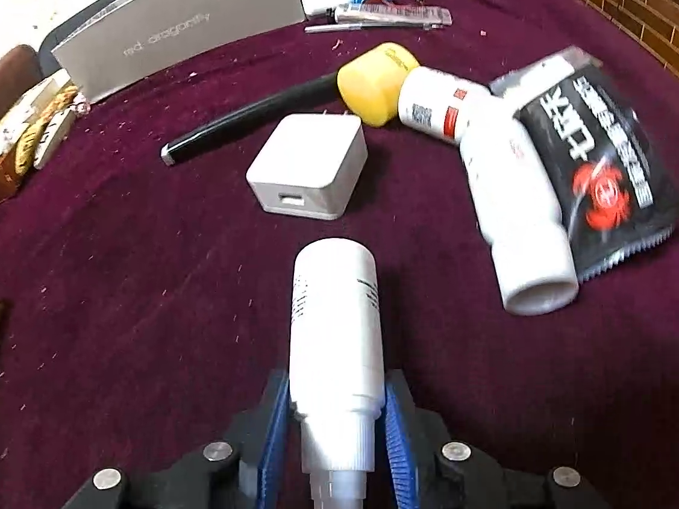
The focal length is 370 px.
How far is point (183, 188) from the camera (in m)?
0.209
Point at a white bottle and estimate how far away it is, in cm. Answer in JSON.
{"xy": [334, 315], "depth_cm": 11.1}
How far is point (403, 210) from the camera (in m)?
0.163
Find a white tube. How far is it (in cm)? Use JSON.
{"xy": [522, 218], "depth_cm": 11.6}
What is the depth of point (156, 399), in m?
0.145
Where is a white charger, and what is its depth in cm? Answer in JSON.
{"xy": [309, 176], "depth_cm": 15.5}
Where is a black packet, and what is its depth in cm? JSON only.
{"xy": [605, 152], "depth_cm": 11.2}
